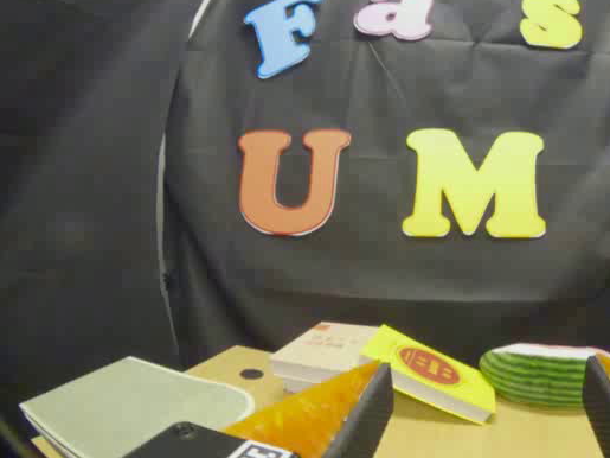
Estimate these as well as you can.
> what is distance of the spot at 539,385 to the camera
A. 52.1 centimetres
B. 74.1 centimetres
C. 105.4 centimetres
A
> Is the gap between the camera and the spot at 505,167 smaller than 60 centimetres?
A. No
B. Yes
A
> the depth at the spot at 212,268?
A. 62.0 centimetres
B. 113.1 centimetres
B
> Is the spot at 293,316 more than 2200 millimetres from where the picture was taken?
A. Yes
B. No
B
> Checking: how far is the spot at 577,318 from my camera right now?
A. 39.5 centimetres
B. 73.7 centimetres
B
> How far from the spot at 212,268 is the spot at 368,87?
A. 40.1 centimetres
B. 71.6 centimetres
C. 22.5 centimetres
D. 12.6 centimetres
B
